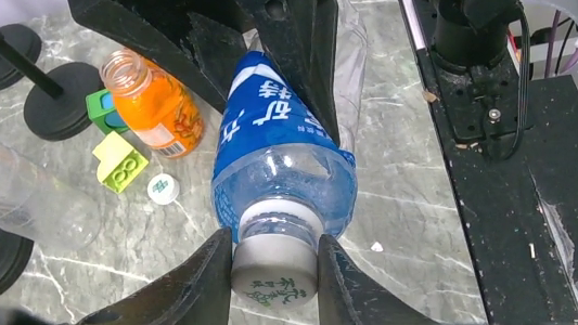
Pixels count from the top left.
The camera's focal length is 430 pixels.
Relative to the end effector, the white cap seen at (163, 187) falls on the left.
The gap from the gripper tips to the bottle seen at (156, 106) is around 28.5 centimeters.
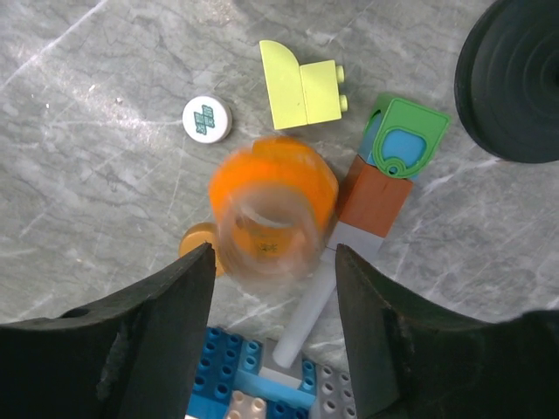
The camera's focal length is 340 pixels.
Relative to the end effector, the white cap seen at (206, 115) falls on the left.
